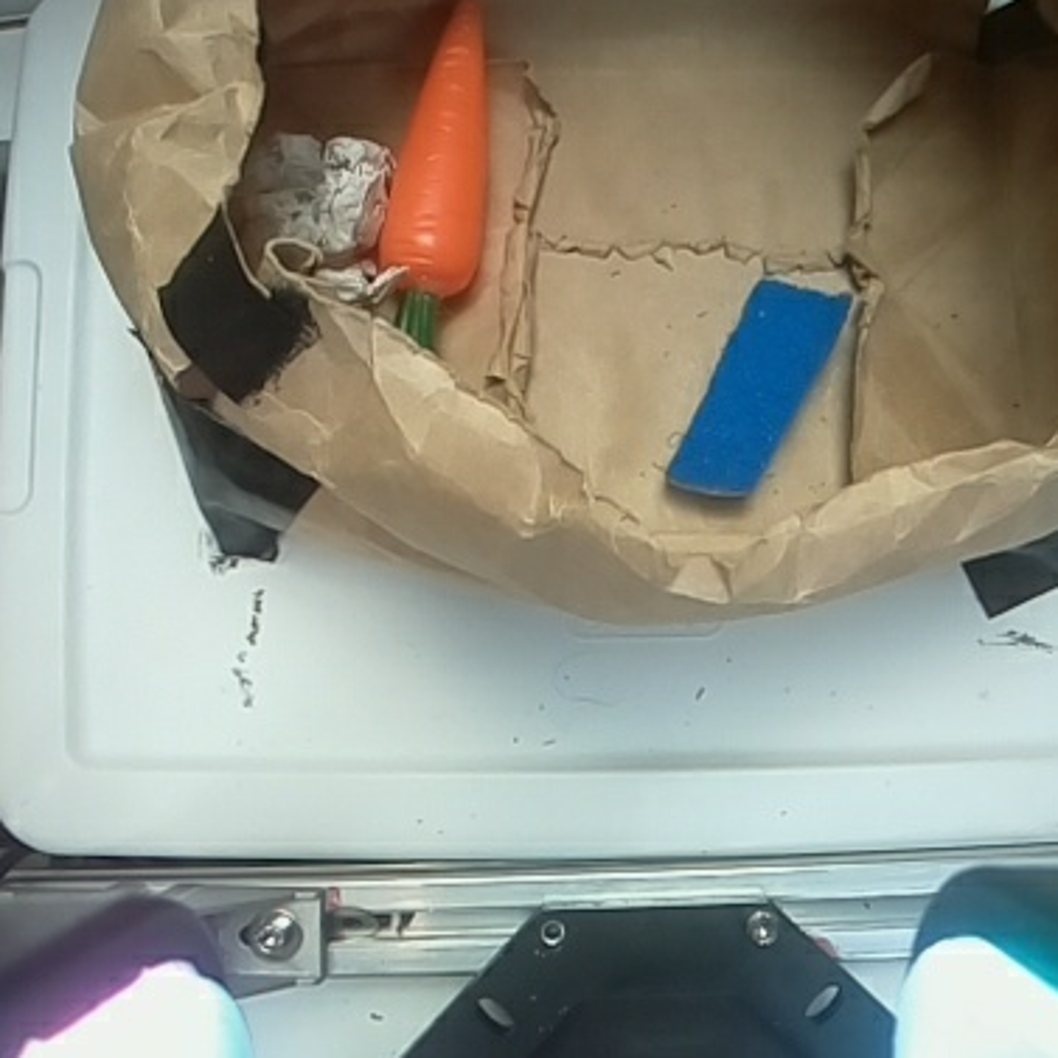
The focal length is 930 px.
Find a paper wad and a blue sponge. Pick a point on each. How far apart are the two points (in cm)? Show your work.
Paper wad: pixel (312, 206), depth: about 26.0 cm
Blue sponge: pixel (761, 388), depth: about 27.4 cm
Offset in the image plane: about 14.0 cm
Depth offset = 27.4 - 26.0 = 1.4 cm
Straight-line distance = sqrt(offset in the image plane^2 + depth offset^2) = sqrt(14.0^2 + 1.4^2) = 14.1 cm
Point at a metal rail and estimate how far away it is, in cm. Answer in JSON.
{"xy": [523, 913], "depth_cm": 28.0}
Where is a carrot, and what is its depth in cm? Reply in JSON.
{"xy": [436, 147], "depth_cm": 27.1}
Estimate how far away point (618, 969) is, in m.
0.265
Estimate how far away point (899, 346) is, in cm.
28.7
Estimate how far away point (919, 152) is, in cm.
28.6
